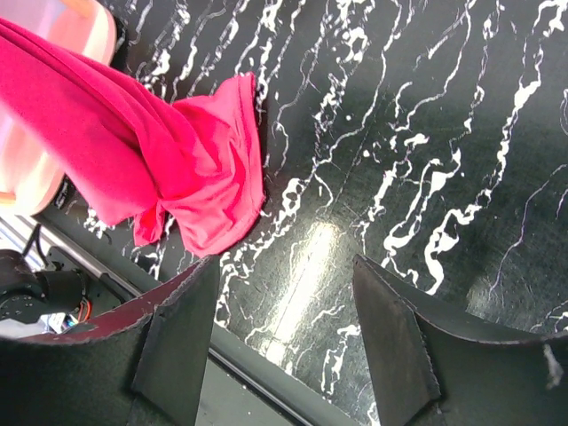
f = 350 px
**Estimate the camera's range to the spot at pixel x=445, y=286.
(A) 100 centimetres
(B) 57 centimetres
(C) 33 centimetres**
C

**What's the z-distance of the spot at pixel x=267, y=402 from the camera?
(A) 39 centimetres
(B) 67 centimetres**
A

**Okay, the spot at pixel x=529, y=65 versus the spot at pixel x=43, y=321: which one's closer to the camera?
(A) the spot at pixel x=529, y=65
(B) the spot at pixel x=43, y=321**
A

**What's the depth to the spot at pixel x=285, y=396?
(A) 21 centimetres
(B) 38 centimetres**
B

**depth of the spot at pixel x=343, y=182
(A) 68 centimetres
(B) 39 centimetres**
B

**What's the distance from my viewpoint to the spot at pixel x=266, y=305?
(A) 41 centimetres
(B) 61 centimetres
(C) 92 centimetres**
A

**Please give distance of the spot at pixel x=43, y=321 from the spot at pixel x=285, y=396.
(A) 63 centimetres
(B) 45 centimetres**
B

